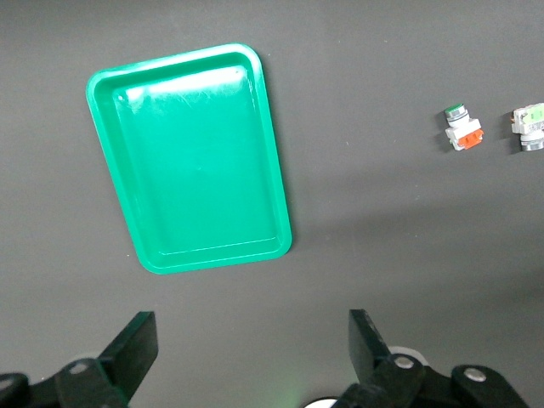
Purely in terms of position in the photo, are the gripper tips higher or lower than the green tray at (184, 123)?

Lower

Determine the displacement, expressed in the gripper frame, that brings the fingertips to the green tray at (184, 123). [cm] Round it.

Left by 13 centimeters, up by 16 centimeters and forward by 37 centimeters

